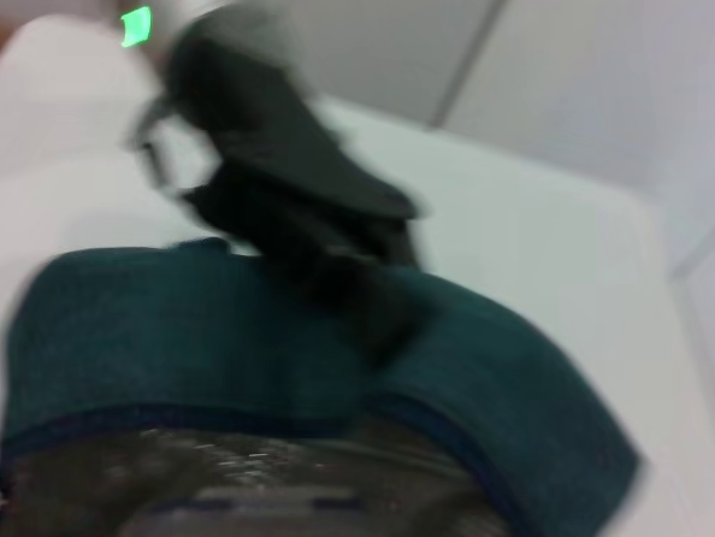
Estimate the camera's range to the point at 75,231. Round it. About 19 inches.
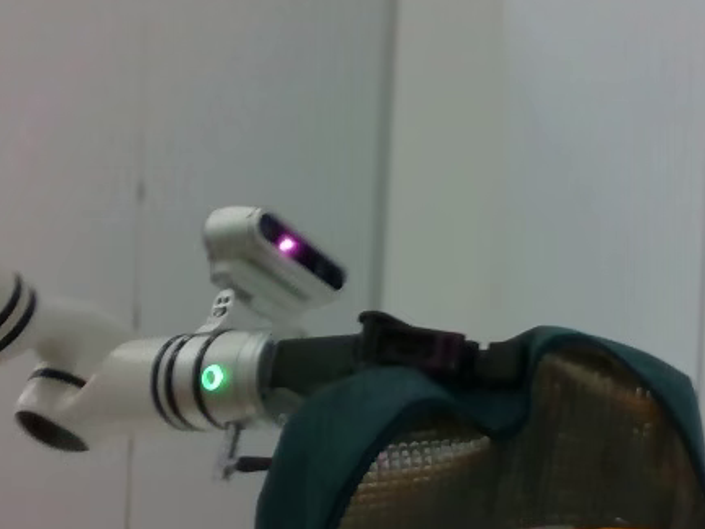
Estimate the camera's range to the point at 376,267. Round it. About 55 inches.
